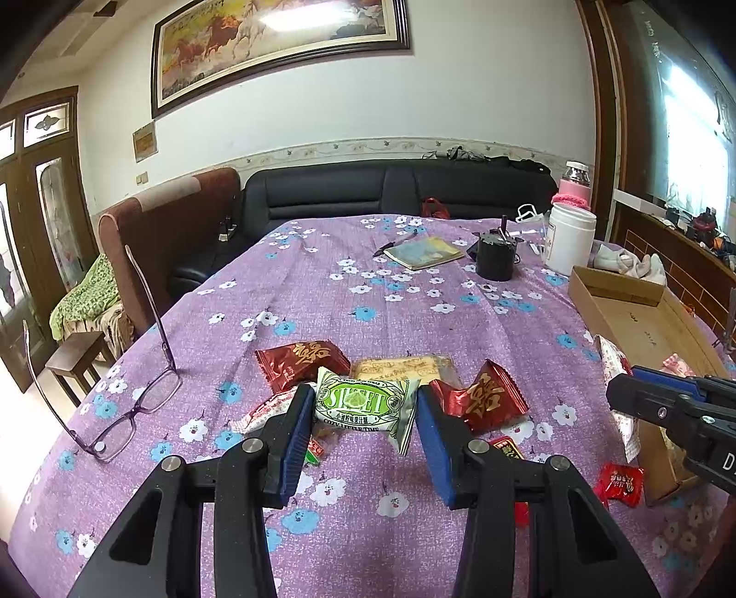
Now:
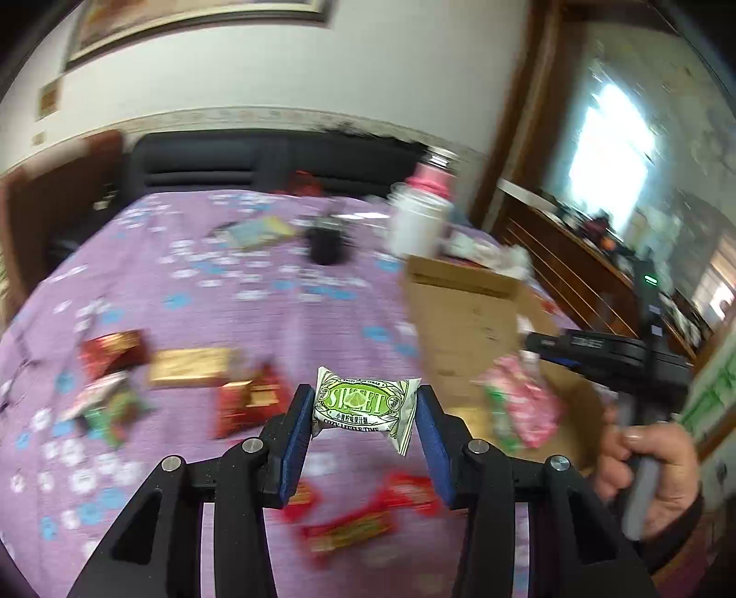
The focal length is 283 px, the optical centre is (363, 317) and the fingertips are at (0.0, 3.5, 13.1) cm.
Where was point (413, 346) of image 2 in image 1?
[596, 351]
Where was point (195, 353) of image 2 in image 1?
[406, 363]
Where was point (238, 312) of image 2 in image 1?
[432, 324]
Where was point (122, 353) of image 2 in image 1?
[311, 362]
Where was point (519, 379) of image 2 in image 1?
[683, 378]
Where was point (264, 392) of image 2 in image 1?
[489, 396]
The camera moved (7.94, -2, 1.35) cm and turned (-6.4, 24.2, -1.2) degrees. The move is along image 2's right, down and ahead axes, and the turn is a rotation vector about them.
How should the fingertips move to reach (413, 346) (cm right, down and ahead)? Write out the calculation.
In image 1: (596, 351)
Lens distortion: too large to triangulate
Depth by eye ~ 29.2 cm
Right of the camera = (x - centre x) * depth / focal length = (413 - 363) * 29.2 / 283 = 5.2 cm
Down from the camera = (y - centre y) * depth / focal length = (346 - 317) * 29.2 / 283 = 3.0 cm
From the fingertips = (right, down, depth) - fingertips = (5.2, 3.0, 29.2) - (0.0, 3.5, 13.1) = (5.2, -0.5, 16.1) cm
If I closed now, would that point be between the fingertips? no
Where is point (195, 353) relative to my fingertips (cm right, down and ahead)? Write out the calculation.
In image 1: (406, 363)
Lens distortion: too large to triangulate
Depth by eye ~ 21.2 cm
Right of the camera ~ -14.5 cm
Down from the camera ~ 3.2 cm
From the fingertips = (right, down, depth) - fingertips = (-14.5, 3.2, 21.2) - (0.0, 3.5, 13.1) = (-14.5, -0.3, 8.1) cm
If I closed now, would that point be between the fingertips? no
